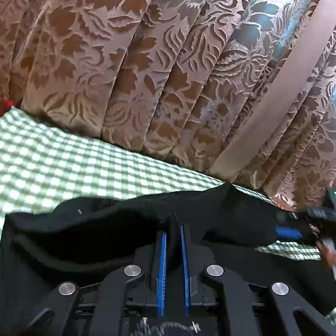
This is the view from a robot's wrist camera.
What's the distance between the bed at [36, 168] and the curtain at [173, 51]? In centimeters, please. Approximately 34 centimetres
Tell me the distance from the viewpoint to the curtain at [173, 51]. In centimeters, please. Approximately 38 centimetres
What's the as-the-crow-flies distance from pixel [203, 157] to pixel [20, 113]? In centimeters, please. Approximately 50 centimetres
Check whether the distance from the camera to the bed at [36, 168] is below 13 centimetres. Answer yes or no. No
